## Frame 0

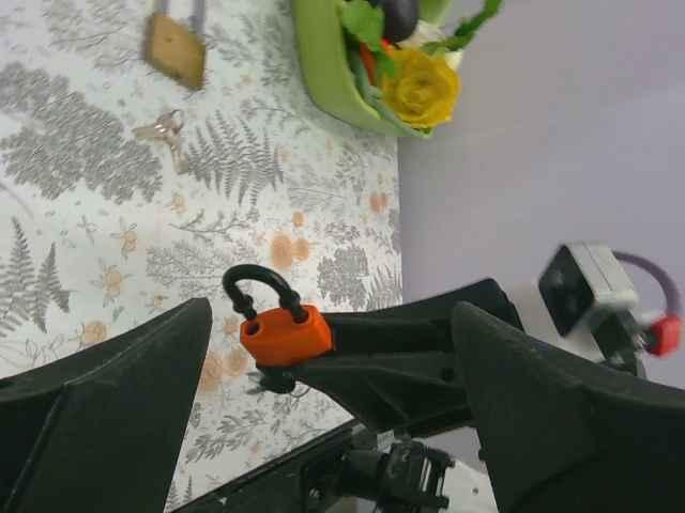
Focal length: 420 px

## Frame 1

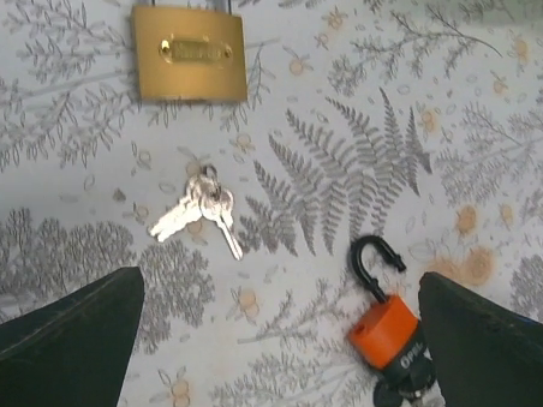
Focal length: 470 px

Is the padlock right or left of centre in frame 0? Left.
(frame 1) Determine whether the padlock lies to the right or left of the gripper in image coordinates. Right.
